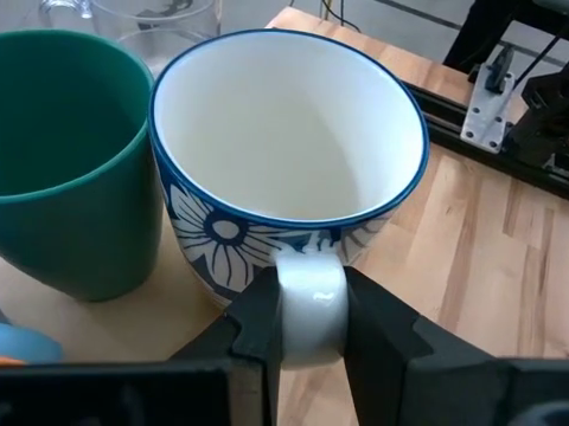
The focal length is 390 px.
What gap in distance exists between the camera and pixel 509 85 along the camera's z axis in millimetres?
564

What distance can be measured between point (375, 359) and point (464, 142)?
1.586ft

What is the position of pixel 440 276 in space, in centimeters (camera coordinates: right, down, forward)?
(15.8, 6.5, 39.4)

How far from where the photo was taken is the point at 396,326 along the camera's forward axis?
0.072 m

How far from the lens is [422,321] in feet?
0.240

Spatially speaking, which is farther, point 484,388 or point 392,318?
point 392,318

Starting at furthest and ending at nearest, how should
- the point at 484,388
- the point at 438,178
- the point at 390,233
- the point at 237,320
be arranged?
1. the point at 438,178
2. the point at 390,233
3. the point at 237,320
4. the point at 484,388

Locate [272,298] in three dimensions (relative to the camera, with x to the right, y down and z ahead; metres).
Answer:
(-0.003, 0.019, 0.085)

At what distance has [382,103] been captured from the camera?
0.141 metres

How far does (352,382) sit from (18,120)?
230mm

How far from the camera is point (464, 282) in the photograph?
0.393m

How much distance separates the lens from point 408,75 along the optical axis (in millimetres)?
590

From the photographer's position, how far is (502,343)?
36.0 cm

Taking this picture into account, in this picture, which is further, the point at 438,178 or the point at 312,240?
the point at 438,178

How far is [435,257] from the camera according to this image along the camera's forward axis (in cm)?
40.7

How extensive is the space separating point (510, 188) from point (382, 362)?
1.596 feet

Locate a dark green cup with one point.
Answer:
(20, 154)

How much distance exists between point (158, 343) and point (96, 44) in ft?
0.760
